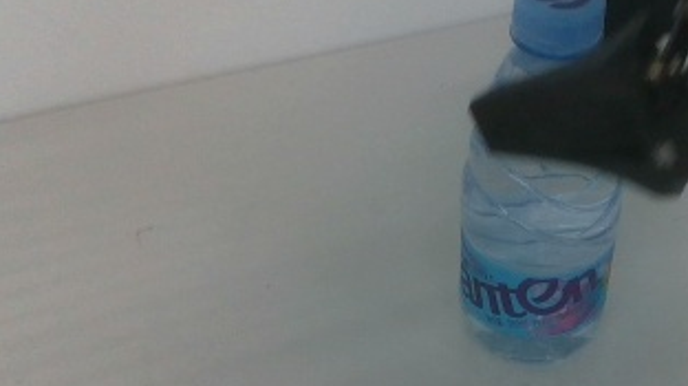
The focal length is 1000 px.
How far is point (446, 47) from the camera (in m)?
0.623
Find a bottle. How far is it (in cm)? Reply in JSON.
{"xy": [539, 201], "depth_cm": 37.3}
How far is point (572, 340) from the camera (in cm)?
44.1
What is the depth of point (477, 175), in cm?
37.7
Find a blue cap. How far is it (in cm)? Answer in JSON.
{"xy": [559, 14], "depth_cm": 33.4}
